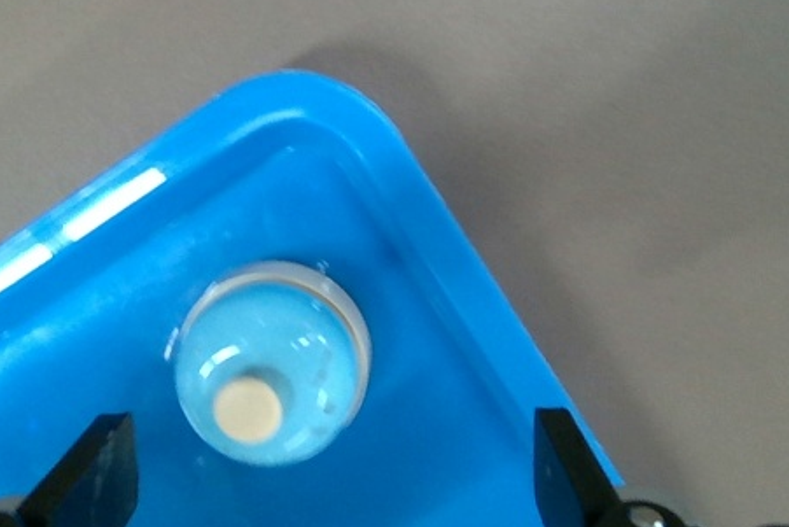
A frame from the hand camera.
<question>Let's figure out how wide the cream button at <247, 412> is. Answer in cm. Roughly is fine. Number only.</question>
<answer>2</answer>
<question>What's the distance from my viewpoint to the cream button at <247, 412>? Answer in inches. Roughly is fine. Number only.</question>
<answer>8</answer>
